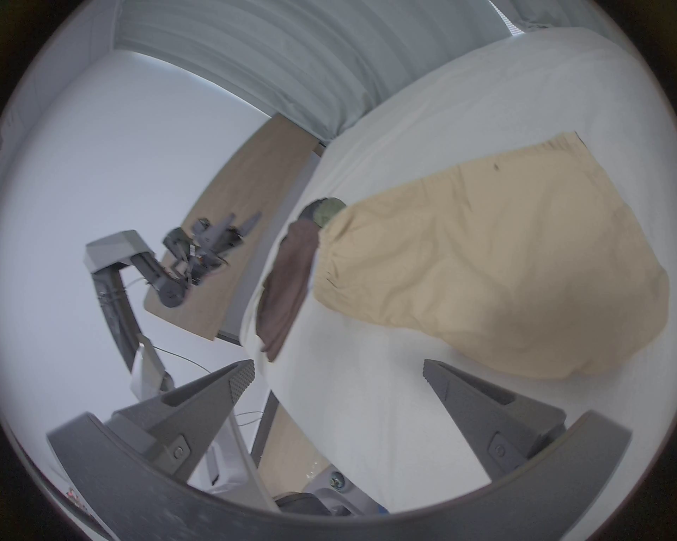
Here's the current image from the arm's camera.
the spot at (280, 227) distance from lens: 101.8 cm.
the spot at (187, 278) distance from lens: 31.2 cm.
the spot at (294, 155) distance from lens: 109.8 cm.
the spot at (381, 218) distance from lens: 30.4 cm.
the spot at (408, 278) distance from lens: 21.7 cm.
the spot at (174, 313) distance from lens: 66.3 cm.
